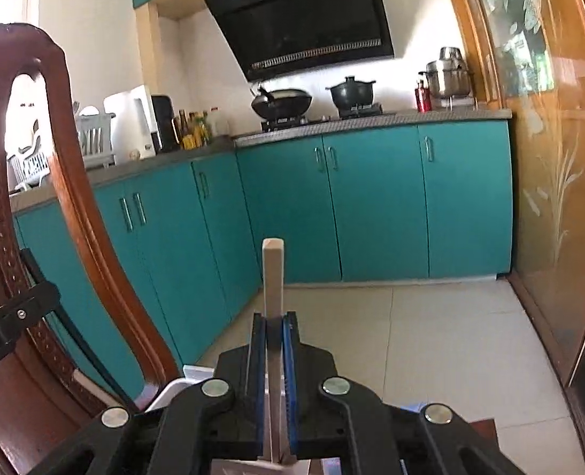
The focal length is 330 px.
Q1. Please tell me the depth of the surface at (x=517, y=278) as seen from the camera. Measure in cm. Return JSON.
A1. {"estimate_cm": 125}

Q2. Please tell me the depth of the surface at (x=323, y=402) as seen from the camera. Measure in cm. Return JSON.
A2. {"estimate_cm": 8}

Q3. Please tell me the depth of the surface at (x=484, y=405) as seen from the camera. Measure in cm. Return JSON.
A3. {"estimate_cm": 76}

Q4. Please tell me the depth of the surface at (x=191, y=16) as seen from the camera. Measure in cm. Return JSON.
A4. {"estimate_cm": 181}

Q5. Please tell me the depth of the surface at (x=221, y=328) as seen from the camera. Measure in cm. Return JSON.
A5. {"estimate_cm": 131}

